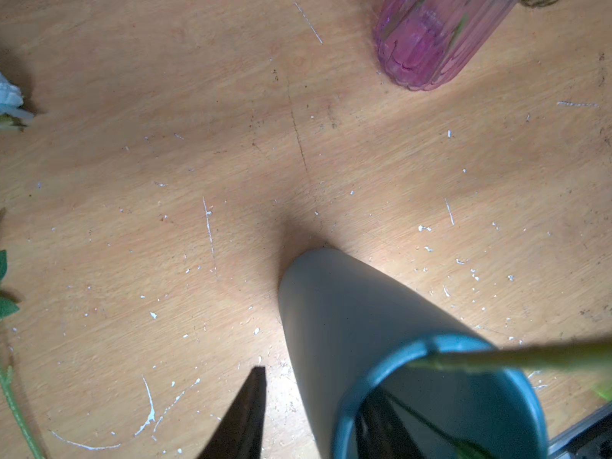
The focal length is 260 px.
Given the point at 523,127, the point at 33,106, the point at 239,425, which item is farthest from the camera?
the point at 523,127

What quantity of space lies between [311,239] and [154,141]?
187 millimetres

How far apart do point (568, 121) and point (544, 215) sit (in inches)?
4.63

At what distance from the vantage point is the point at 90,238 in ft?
0.83

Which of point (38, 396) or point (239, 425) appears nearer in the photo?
point (239, 425)

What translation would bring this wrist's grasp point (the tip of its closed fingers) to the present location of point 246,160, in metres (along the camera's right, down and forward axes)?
(-0.062, -0.120, 0.179)

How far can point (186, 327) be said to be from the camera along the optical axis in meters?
0.27

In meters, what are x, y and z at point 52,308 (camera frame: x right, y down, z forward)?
(-0.247, 0.072, 0.247)

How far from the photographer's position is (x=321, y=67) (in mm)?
284

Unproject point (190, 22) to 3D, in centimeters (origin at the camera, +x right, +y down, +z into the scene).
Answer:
(-11.8, -19.8, 26.3)

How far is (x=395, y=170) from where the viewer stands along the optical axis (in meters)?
0.30

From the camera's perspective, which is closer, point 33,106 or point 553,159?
point 33,106

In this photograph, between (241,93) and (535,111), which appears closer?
(241,93)

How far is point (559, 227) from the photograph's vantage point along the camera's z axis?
334mm

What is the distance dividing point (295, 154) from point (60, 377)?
0.32 meters

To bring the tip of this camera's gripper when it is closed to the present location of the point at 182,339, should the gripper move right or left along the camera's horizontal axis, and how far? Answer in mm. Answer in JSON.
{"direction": "left", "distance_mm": 128}

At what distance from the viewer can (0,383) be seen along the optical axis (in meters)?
0.24

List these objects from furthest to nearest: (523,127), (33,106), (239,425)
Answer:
(523,127), (33,106), (239,425)

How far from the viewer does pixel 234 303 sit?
0.27 meters

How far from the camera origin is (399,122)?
0.30 metres

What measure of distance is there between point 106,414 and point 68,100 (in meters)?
0.29

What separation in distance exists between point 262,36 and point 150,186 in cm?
18.7

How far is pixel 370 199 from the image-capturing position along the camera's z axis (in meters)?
0.29

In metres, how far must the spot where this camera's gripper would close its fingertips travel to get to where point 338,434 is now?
0.02

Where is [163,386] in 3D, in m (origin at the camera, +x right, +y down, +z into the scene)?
(-0.148, 0.153, 0.263)

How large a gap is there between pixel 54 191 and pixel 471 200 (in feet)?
1.47

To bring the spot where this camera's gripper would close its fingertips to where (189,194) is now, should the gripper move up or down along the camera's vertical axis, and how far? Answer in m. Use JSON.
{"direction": "up", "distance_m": 0.085}
